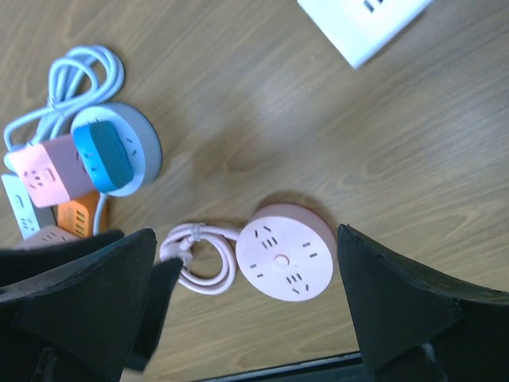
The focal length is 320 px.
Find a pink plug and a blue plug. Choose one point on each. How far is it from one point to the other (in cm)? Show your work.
Pink plug: pixel (50, 169), depth ≈ 28.9 cm
Blue plug: pixel (101, 150), depth ≈ 27.9 cm
Gap in the image plane ≈ 5.5 cm
Depth gap = 28.9 − 27.9 = 1.0 cm
Straight-line distance = √(gap in the image plane² + depth gap²) = √(5.5² + 1.0²) = 5.6 cm
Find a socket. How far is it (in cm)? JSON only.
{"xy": [33, 218], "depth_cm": 42.7}
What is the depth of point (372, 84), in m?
0.25
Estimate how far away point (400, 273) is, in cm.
8.8
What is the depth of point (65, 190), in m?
0.29
